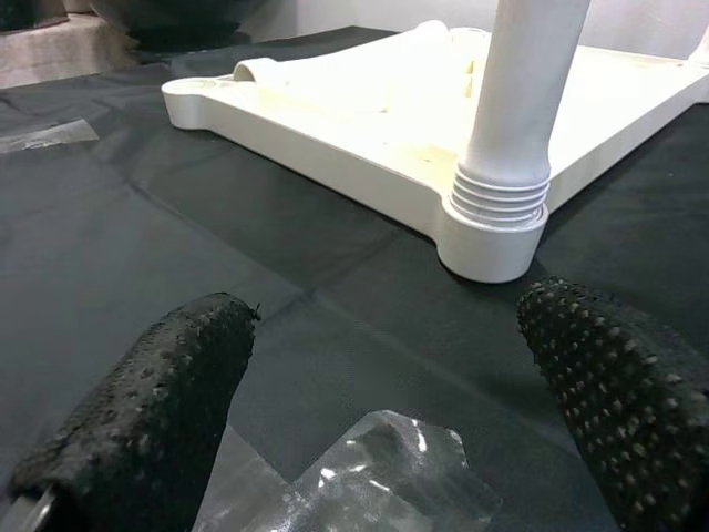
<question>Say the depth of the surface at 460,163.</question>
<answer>22.3 cm</answer>
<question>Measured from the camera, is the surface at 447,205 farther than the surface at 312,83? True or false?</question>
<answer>false</answer>
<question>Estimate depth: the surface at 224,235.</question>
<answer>25.9 cm</answer>
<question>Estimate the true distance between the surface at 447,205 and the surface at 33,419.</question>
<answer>19.7 cm</answer>
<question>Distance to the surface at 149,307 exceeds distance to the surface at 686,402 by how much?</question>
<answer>14.9 cm</answer>
